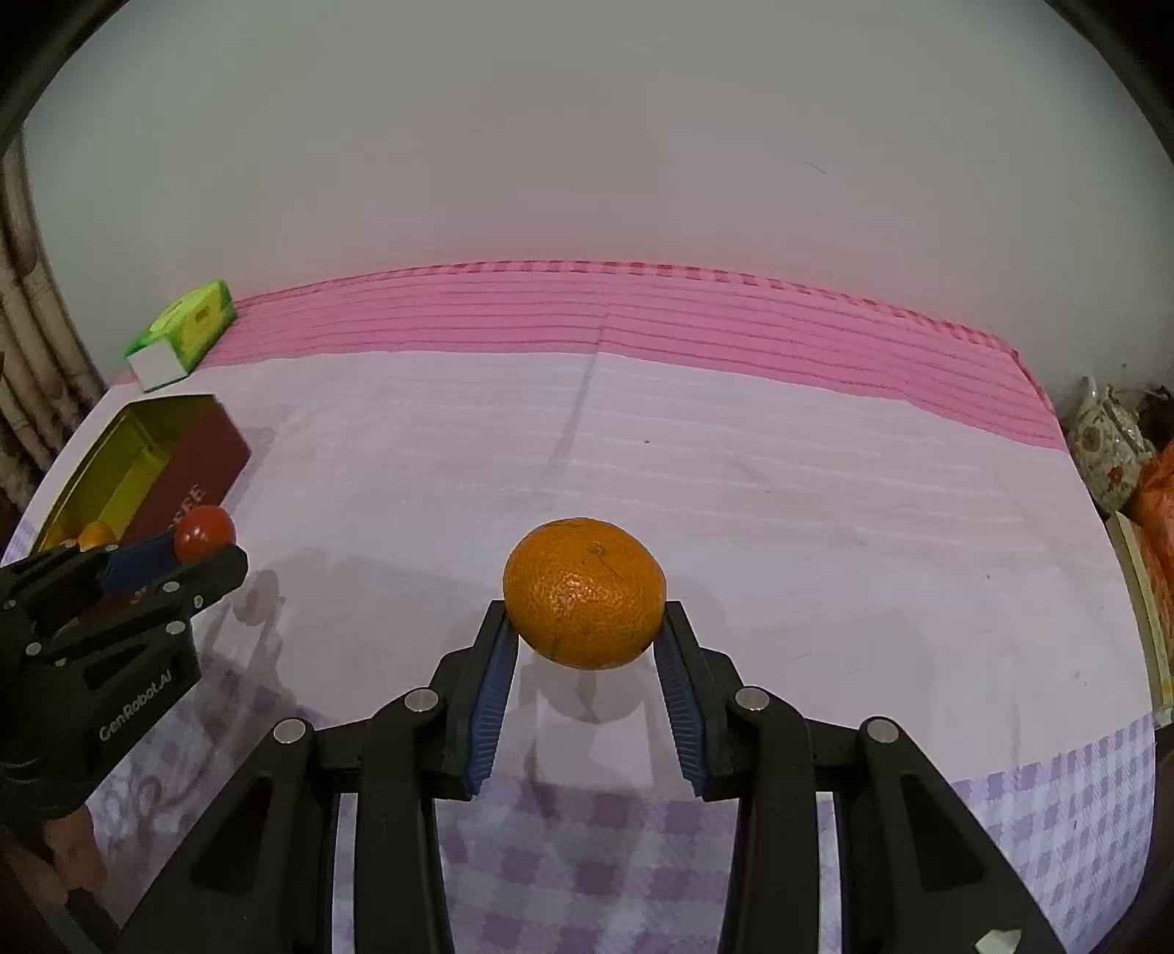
If a reach ended at the orange at (585, 588) instead of the red tomato at (205, 528), which way must the arm go to fix it, right or left? left
If the image were flipped left-to-right, on which side of the red tomato at (205, 528) would the orange at (585, 588) be, left or right? left
